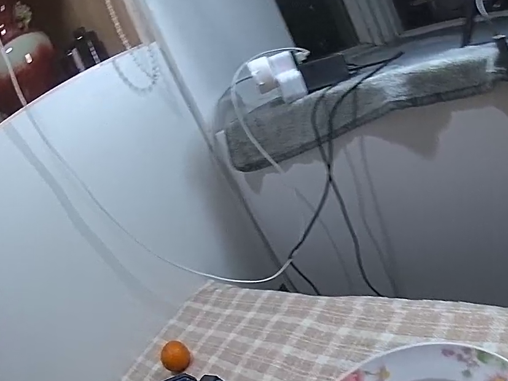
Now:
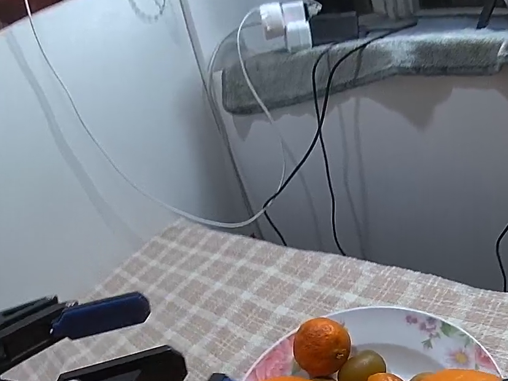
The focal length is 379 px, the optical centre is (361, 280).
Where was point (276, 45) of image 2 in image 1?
[271, 97]
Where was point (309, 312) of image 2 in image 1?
[350, 357]
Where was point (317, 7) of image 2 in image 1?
[304, 53]
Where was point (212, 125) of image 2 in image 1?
[225, 185]
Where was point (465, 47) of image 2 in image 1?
[453, 69]
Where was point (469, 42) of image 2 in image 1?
[456, 63]
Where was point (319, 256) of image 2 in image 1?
[350, 300]
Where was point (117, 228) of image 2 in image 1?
[149, 299]
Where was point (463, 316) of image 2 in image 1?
[498, 339]
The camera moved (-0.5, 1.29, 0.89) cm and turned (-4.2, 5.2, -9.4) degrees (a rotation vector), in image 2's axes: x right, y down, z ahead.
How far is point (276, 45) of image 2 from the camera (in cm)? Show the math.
In image 1: (271, 97)
Lens distortion: too large to triangulate
Depth ≈ 45.1 cm
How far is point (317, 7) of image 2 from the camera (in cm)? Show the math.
In image 1: (304, 53)
Lens distortion: too large to triangulate
Depth ≈ 44.9 cm
